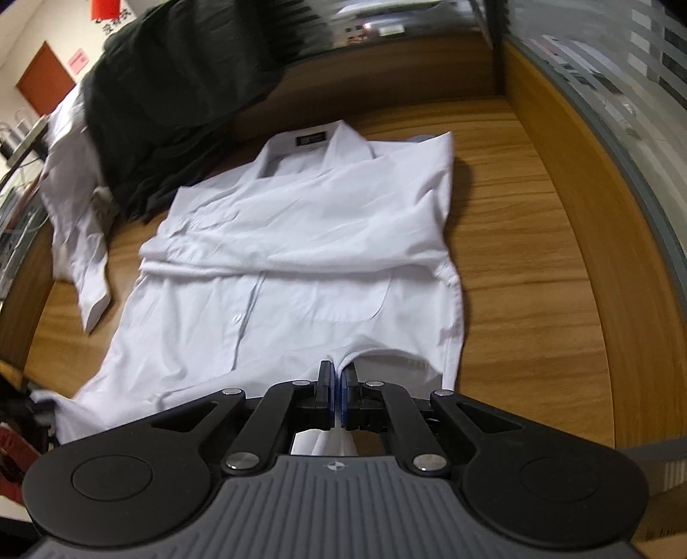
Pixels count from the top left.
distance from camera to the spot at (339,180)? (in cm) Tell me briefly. The camera is separated from the spot at (339,180) by 42.2 centimeters.
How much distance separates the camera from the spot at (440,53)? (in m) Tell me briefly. The camera is separated from the spot at (440,53) by 0.427 meters.
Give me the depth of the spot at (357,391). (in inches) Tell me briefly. From the lens, the spot at (357,391) is about 4.0 inches away.
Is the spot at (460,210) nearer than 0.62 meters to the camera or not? Yes
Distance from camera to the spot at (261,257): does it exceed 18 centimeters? Yes
